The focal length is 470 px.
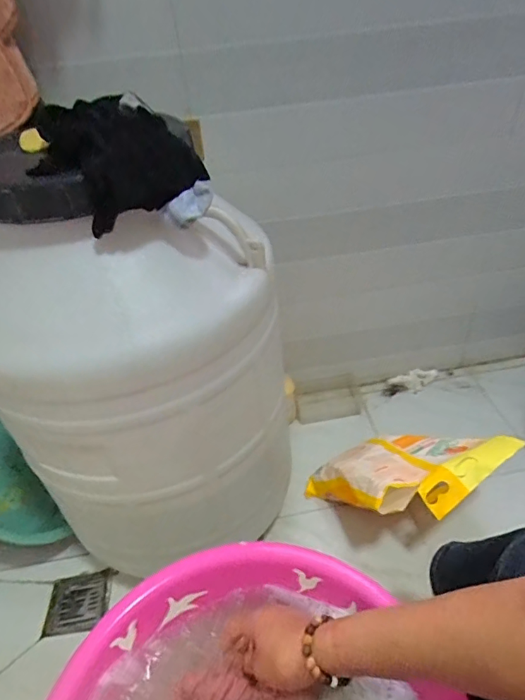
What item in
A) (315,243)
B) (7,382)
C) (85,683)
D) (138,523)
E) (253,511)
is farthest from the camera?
(315,243)

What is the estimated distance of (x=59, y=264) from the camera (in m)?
0.506

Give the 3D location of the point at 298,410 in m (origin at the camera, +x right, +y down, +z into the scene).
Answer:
(0.088, 0.146, 1.133)

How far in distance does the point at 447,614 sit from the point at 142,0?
0.906 metres

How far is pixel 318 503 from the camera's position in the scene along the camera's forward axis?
3.200 ft

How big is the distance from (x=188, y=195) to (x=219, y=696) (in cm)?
50.6

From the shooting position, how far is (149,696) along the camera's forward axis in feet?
1.458

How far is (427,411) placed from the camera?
3.750 feet

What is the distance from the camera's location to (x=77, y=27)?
2.322ft

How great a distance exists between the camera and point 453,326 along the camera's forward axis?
3.838ft

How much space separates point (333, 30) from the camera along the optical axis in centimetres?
60.5

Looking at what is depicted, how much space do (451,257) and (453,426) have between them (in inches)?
15.77

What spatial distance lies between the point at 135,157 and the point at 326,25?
0.323 meters

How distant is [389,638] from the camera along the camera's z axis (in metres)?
0.355

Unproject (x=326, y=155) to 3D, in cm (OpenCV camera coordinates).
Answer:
(13.4, -40.7, 98.1)

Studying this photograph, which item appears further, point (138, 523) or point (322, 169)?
point (322, 169)

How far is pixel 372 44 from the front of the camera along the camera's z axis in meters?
0.620

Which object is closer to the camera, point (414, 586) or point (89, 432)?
point (89, 432)

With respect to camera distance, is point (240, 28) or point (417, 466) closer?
point (240, 28)

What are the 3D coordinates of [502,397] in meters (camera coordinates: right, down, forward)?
(0.578, 0.115, 1.126)

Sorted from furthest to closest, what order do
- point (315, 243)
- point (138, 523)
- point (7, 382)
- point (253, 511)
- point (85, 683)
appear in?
point (315, 243), point (253, 511), point (138, 523), point (7, 382), point (85, 683)

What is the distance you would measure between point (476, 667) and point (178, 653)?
0.291 m

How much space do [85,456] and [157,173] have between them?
1.169 feet
